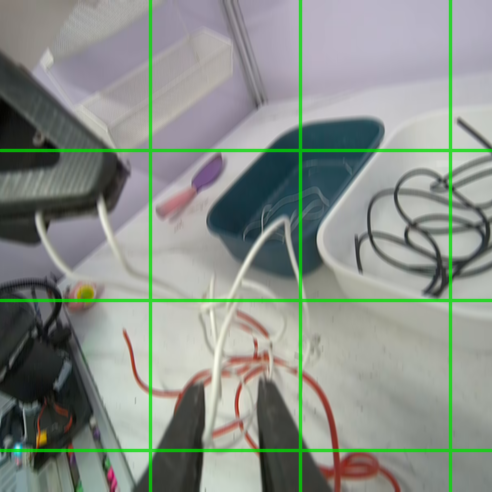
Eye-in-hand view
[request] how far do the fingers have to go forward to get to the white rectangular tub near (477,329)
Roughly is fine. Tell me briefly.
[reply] Roughly 7 centimeters.
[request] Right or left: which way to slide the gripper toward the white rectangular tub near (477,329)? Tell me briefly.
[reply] The answer is right.
